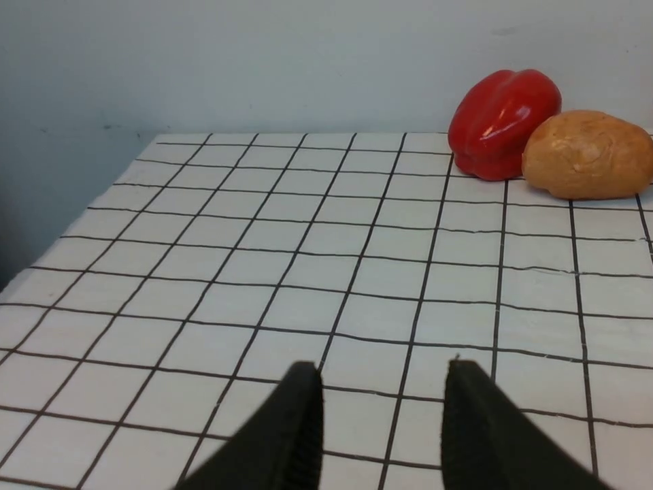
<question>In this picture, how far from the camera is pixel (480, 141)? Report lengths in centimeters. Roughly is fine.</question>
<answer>46 centimeters</answer>
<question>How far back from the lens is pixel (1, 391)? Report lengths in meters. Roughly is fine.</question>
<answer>0.34 meters</answer>
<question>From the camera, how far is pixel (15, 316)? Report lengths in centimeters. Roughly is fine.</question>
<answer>39 centimeters</answer>
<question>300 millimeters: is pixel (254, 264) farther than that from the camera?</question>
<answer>Yes</answer>
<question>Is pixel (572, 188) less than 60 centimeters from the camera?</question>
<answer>Yes</answer>
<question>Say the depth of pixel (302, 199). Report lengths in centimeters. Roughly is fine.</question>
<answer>49 centimeters</answer>
